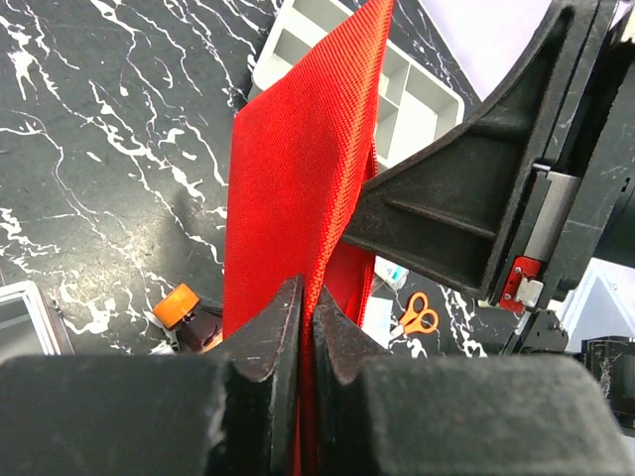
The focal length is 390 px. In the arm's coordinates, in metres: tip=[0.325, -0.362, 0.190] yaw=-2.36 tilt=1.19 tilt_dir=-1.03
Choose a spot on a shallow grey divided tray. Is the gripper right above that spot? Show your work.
Shallow grey divided tray: at (420, 108)
Going straight down, the gripper lands at: (204, 312)
Offset right in the picture: about 0.244 m
Offset up in the picture: about 0.251 m
Picture right, in the arm's axes = (cos(yaw), sin(yaw)) = (cos(-2.36), sin(-2.36)) = (-0.710, -0.704)
Picture up, in the arm's axes = (-sin(yaw), cos(yaw)) = (0.704, -0.710)
Move = offset right * picture right + offset up * picture up = 0.244 * (-0.710, -0.704) + 0.251 * (0.704, -0.710) = (0.003, -0.350) m
Target = tip + move = (0.325, -0.362) + (0.003, -0.350) = (0.328, -0.712) m
Distance to move = sqrt(0.003^2 + (-0.350)^2) = 0.350 m
Lined up (within 0.02 m)? 0.350 >= 0.02, so no
